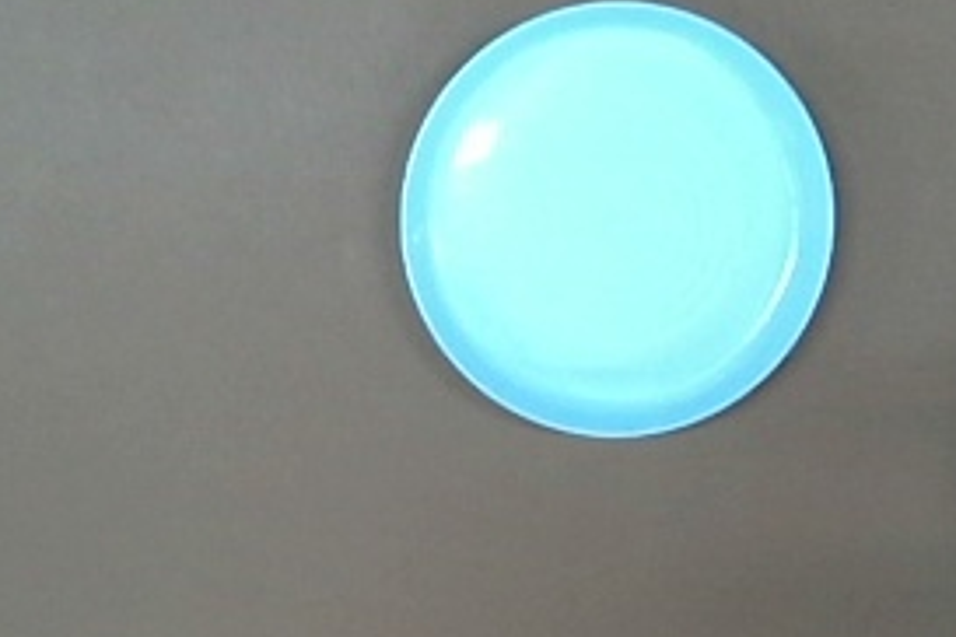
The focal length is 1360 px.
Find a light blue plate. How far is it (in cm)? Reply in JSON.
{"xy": [621, 190], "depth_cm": 59.1}
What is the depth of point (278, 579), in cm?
63.2
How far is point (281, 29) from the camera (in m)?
0.595
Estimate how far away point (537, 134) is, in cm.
58.8
